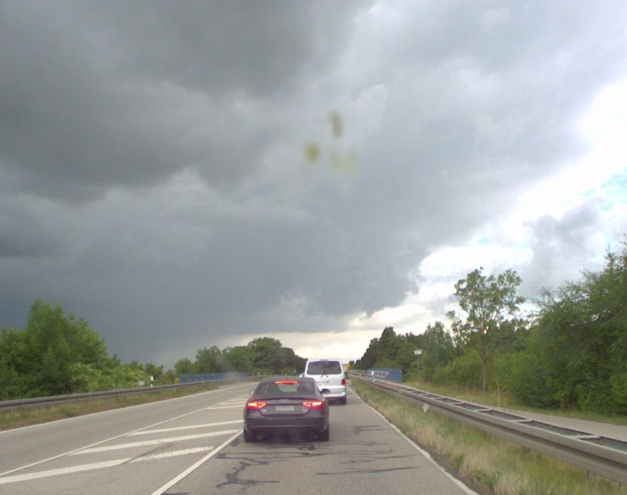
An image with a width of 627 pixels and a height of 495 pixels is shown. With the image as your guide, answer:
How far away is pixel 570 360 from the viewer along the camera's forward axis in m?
16.2

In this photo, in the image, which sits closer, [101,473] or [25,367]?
[101,473]

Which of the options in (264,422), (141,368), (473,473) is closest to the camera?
(473,473)

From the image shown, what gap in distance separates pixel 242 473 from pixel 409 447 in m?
3.73

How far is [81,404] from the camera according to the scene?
69.9 feet

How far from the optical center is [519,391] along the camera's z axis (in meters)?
18.9

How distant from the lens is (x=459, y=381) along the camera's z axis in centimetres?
3143

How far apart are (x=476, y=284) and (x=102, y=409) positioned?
18.0 m

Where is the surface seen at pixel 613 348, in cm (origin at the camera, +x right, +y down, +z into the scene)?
(782, 259, 1400)

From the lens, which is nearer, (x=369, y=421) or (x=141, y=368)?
(x=369, y=421)

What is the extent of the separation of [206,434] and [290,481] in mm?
6344

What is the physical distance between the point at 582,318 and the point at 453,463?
1067 cm

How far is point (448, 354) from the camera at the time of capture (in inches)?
1556

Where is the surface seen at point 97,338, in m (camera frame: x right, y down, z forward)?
(-13.65, 5.71, 34.38)

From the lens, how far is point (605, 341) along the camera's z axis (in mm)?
15924

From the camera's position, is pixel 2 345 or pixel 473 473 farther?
pixel 2 345

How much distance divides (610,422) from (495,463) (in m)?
8.37

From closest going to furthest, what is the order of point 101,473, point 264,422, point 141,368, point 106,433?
point 101,473
point 264,422
point 106,433
point 141,368

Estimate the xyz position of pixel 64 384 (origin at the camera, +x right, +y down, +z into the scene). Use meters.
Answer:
(-12.02, 6.55, 25.94)

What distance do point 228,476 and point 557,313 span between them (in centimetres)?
1226

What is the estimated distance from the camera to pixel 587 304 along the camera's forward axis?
16.0 metres

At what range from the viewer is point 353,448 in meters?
9.95

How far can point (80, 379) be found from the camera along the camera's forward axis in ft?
85.7
